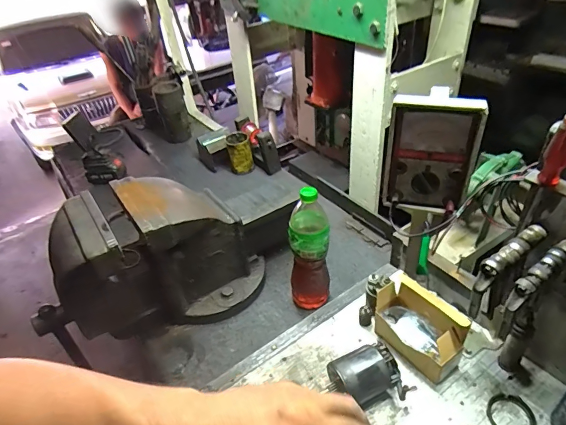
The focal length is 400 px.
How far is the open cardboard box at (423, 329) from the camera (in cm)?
66.6
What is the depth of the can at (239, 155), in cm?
122.3
